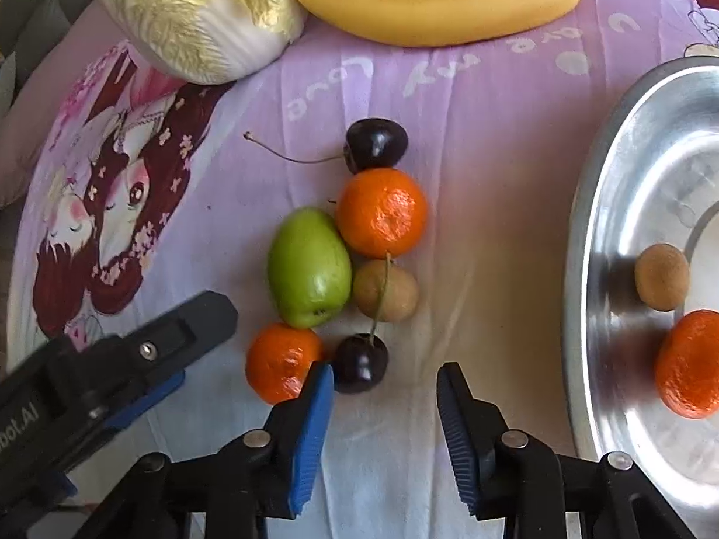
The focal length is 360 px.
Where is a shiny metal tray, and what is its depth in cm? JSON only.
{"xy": [597, 227], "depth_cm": 10.6}
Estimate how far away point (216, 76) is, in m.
0.19
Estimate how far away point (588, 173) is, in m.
0.11
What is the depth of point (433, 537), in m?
0.13
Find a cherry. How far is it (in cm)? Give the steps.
Pixel: (374, 145)
Opposite edges: (343, 149), (408, 137)
Size in the image = √((408 - 343)² + (149 - 137)²) = 66 px
Physical size ≈ 2.9 cm
Depth = focal length × physical size / size in the image = 360 × 2.9 / 66 = 15.8 cm
